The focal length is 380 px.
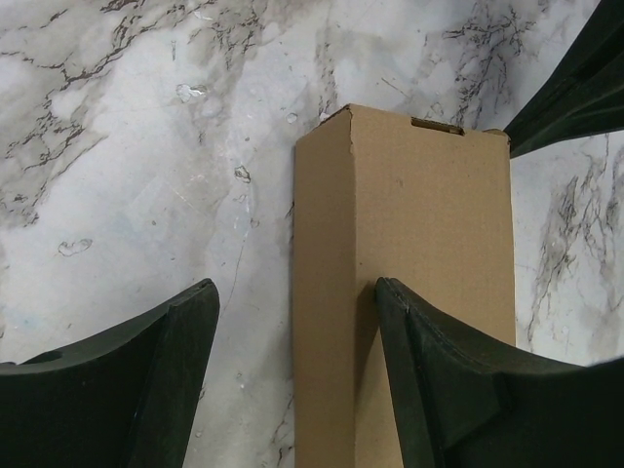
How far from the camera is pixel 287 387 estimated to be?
0.189 metres

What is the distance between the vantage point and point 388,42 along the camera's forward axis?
23.1 cm

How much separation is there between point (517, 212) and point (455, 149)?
12.3 centimetres

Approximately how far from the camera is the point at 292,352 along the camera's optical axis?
7.56 inches

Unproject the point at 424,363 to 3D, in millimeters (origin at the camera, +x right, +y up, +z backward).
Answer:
(26, -29, -89)

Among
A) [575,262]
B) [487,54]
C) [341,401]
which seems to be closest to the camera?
[341,401]

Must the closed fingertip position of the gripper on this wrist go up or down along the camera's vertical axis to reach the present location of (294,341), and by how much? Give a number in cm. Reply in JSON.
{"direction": "down", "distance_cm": 3.2}

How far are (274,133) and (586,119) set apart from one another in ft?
0.548

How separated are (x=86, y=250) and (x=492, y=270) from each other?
18.0 cm

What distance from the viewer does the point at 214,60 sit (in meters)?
0.187

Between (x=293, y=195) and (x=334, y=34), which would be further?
(x=334, y=34)

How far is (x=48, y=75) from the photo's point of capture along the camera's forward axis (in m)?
0.158

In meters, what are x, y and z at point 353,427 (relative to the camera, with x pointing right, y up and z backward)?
(0.014, -0.072, -0.146)

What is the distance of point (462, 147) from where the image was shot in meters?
0.175

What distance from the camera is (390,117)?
160 mm

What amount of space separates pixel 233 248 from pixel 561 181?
0.254 meters

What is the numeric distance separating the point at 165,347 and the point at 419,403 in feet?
0.213

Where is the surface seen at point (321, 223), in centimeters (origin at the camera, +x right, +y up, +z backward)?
(0.3, 0.7, -17.1)

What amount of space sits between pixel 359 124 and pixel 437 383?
10.6 cm

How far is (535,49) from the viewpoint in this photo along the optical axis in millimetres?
288

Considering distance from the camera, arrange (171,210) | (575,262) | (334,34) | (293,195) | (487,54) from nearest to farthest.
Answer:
(171,210)
(293,195)
(334,34)
(487,54)
(575,262)

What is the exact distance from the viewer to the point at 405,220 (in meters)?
0.160

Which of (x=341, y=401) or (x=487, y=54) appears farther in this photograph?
(x=487, y=54)

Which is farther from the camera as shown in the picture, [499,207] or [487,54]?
[487,54]

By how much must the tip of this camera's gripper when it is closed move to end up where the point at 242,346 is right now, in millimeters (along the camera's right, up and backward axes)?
(-28, -33, -33)

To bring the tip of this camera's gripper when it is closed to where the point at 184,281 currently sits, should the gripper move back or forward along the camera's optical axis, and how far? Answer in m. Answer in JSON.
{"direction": "forward", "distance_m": 0.024}

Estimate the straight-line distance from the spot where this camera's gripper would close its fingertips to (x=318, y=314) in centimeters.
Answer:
2.7
